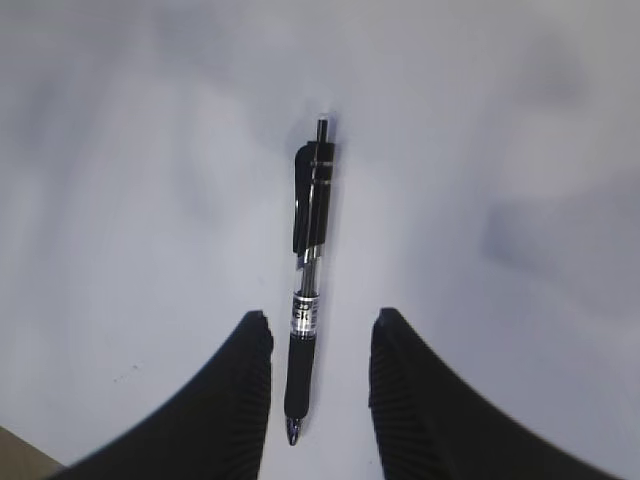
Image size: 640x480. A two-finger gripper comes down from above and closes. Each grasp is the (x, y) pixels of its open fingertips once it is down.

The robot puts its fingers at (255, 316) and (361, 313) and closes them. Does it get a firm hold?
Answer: Yes

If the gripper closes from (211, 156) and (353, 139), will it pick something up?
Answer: No

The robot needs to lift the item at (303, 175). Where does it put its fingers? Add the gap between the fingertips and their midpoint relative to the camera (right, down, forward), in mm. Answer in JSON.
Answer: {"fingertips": [[272, 283], [346, 293]], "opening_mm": 34, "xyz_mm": [-6, 30, 218]}

